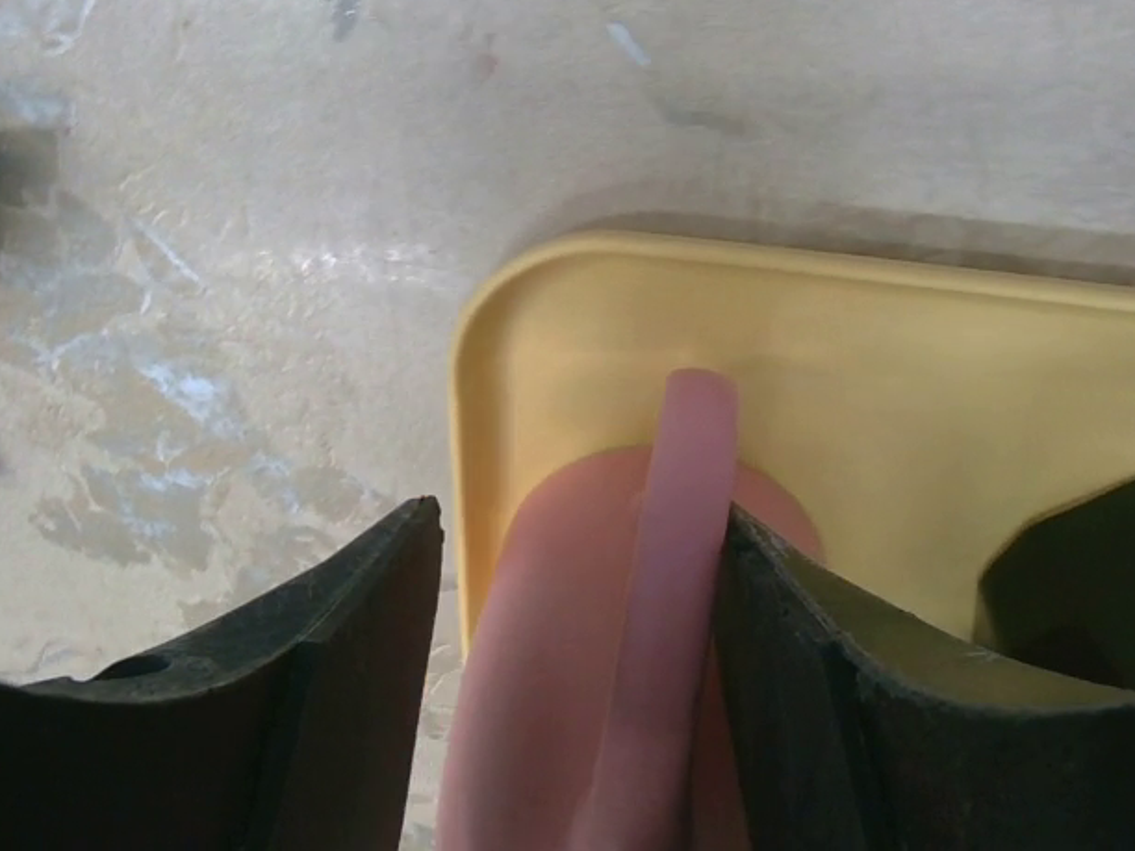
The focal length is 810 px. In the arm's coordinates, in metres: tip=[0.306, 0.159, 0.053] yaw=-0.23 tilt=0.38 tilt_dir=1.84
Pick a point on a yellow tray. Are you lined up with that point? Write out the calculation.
Yellow tray: pixel (963, 395)
Spot straight below the gripper: (604, 441)
Error right in the picture: about 0.075 m
Error up in the picture: about 0.020 m
Picture right, in the arm's axes = (cos(yaw), sin(yaw)) = (cos(-0.23), sin(-0.23)) = (0.974, -0.228)
Picture up, in the arm's axes = (-sin(yaw), cos(yaw)) = (0.228, 0.974)
Move = error right * picture right + error up * picture up = 0.075 * (0.974, -0.228) + 0.020 * (0.228, 0.974) = (0.078, 0.002) m
Target = tip + move = (0.306, 0.159) + (0.078, 0.002) = (0.384, 0.161) m
Length of the move = sqrt(0.078^2 + 0.002^2) = 0.078 m
Lined up (within 0.02 m)? 0.078 >= 0.02, so no
